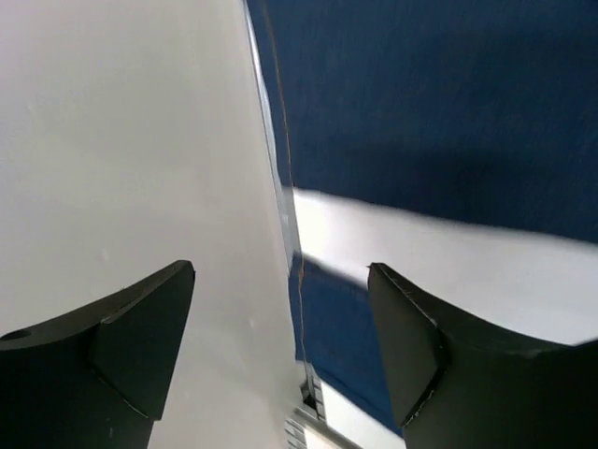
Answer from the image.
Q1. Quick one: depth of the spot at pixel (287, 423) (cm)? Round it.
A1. Looks like 50 cm.

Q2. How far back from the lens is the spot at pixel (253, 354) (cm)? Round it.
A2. It's about 41 cm away.

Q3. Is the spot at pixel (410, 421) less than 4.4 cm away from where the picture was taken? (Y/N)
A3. N.

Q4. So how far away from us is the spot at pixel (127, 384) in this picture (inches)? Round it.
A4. 4 in from the camera.

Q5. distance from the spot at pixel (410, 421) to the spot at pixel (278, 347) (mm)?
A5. Straight line: 367 mm.

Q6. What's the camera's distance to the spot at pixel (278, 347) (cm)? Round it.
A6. The spot at pixel (278, 347) sits about 45 cm away.

